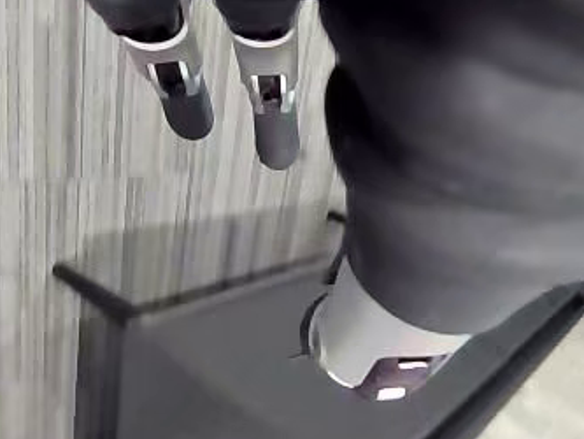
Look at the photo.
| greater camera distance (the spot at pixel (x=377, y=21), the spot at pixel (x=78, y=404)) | the spot at pixel (x=78, y=404) |
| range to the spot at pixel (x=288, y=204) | 1240 millimeters |
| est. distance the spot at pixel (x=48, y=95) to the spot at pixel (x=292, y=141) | 636 millimeters |
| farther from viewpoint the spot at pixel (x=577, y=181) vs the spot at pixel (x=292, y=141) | the spot at pixel (x=292, y=141) |
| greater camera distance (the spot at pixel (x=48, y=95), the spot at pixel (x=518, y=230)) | the spot at pixel (x=48, y=95) |
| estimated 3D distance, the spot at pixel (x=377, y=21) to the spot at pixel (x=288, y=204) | 1178 millimeters |
